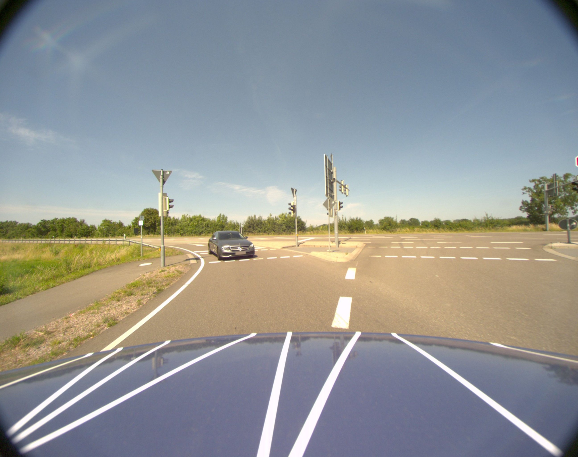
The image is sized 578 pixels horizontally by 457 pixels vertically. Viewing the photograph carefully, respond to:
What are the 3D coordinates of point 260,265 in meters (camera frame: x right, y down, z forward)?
(-1.35, 1.57, 9.23)

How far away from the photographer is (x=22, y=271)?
58.3ft

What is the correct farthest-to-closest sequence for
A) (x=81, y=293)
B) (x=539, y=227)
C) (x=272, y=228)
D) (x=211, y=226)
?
1. (x=211, y=226)
2. (x=272, y=228)
3. (x=539, y=227)
4. (x=81, y=293)

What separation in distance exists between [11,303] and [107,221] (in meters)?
88.7

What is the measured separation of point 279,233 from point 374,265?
36233 mm

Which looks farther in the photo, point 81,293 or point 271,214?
point 271,214

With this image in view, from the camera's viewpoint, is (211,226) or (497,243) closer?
(497,243)

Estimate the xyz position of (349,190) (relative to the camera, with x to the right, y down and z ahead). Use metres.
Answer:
(6.51, -4.33, 22.06)

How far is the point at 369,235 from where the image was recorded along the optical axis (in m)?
29.2

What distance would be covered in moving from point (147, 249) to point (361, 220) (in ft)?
106

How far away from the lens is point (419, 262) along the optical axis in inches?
331

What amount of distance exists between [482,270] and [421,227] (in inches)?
1241

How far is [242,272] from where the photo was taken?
25.4 ft

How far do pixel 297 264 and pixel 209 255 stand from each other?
6.81m

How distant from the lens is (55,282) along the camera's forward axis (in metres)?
7.94

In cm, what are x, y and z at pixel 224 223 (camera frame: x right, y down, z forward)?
(-1680, -189, 5165)

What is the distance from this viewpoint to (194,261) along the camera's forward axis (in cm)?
1088

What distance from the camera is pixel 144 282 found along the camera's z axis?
715 centimetres

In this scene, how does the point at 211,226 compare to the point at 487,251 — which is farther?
the point at 211,226

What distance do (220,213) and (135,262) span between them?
44.2 meters

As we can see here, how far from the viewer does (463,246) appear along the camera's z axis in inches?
503

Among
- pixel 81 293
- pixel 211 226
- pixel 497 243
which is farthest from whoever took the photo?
pixel 211 226

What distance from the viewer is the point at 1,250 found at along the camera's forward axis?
33153mm
